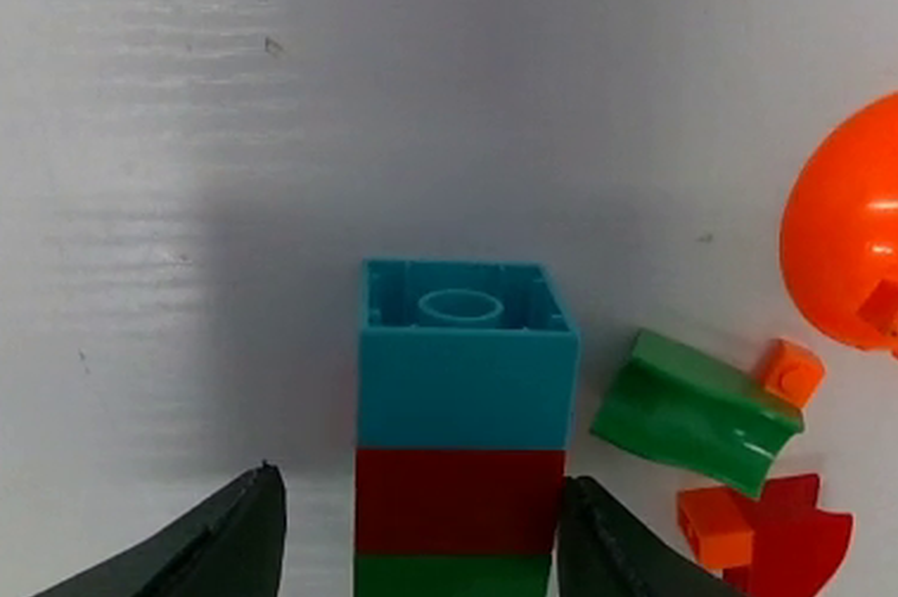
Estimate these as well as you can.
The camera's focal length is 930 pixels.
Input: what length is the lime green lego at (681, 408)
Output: That's around 3.1 cm.
